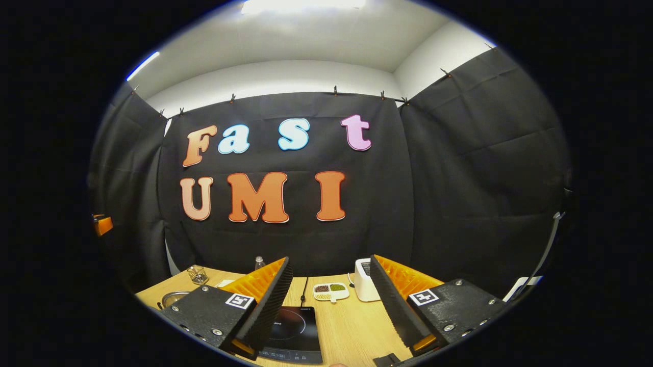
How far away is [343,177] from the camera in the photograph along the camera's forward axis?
0.98m

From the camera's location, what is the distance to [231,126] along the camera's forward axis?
3.000 feet

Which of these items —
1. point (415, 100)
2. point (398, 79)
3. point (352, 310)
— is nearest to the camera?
point (352, 310)

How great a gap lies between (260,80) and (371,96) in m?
1.15

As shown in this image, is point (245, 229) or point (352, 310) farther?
point (245, 229)

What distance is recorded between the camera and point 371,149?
40.23 inches

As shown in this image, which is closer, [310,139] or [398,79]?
[310,139]

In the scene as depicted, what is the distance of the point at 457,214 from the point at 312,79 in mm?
1836

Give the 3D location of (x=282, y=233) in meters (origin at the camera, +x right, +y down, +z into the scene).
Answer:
(-0.263, 0.309, 0.912)

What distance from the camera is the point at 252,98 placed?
3.123 feet

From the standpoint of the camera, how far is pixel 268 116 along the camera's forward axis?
960 mm

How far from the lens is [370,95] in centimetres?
109.4

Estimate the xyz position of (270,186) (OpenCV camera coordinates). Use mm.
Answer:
(-332, -9, 923)

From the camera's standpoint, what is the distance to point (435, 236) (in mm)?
811

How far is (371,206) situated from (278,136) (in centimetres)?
76.5

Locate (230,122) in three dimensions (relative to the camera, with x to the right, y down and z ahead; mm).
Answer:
(-676, -517, 914)

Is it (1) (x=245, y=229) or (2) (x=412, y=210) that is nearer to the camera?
(1) (x=245, y=229)

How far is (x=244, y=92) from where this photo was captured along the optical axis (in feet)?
3.98

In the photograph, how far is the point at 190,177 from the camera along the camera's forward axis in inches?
32.91

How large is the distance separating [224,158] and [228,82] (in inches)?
46.76

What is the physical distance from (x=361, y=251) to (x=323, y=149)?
2.523ft

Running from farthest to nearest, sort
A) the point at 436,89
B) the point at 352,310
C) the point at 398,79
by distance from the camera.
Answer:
1. the point at 398,79
2. the point at 436,89
3. the point at 352,310

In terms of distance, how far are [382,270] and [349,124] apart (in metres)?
1.07
